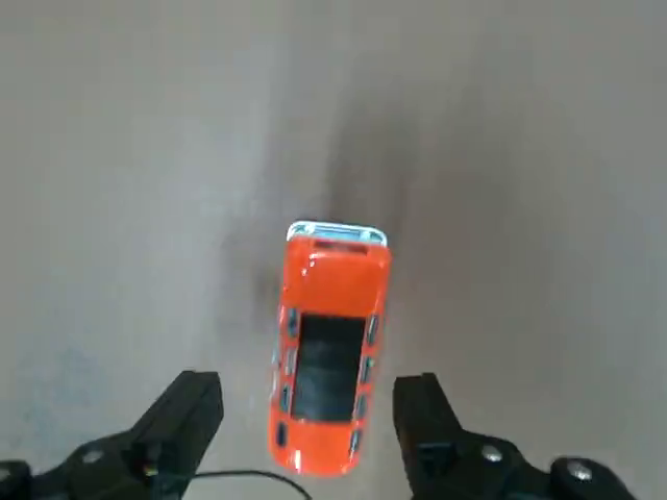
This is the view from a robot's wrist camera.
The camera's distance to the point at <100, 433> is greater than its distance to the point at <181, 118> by 3.1 cm.
